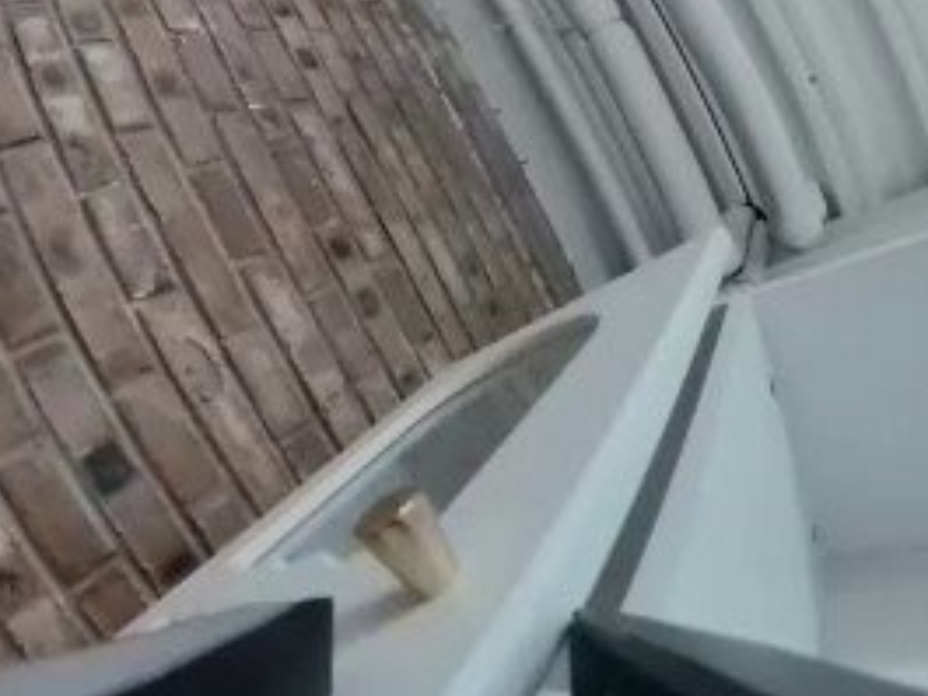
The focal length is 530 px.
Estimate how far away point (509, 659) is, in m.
0.095
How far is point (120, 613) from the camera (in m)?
0.363
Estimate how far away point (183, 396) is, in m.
0.455
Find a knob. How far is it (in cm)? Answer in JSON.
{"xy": [404, 550], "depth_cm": 10.9}
